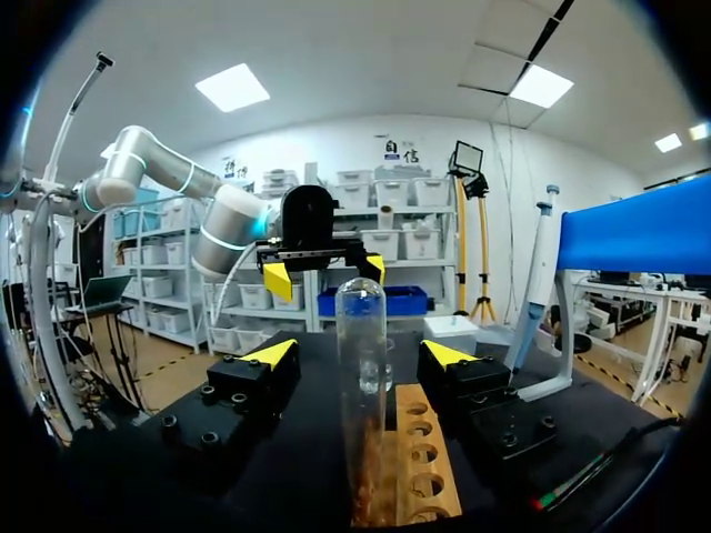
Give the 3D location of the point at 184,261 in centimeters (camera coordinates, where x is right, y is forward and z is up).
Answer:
(-192.1, 204.8, -1.3)

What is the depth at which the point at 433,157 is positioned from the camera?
89.27 inches

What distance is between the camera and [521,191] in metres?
2.18

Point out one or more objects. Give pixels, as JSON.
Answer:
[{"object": "clear test tube", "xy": [361, 334]}]

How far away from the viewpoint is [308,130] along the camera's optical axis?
2.42 m

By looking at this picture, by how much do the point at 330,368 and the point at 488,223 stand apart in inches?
91.67

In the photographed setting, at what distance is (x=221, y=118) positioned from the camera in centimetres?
203.3

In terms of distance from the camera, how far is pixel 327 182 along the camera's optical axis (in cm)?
234.9

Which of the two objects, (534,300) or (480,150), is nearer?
(534,300)

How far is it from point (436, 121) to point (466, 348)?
2641 millimetres

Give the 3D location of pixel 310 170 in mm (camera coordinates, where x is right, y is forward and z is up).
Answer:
(-416, 1834, 752)

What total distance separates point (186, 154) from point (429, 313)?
12.926 ft

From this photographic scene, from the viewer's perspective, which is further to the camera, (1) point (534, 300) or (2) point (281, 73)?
(2) point (281, 73)

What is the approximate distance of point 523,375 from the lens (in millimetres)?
307

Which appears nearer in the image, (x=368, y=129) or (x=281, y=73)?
(x=281, y=73)

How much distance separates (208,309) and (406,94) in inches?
116.14

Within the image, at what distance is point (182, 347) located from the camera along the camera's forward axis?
200.5 cm

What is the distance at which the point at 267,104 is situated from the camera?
1.98m
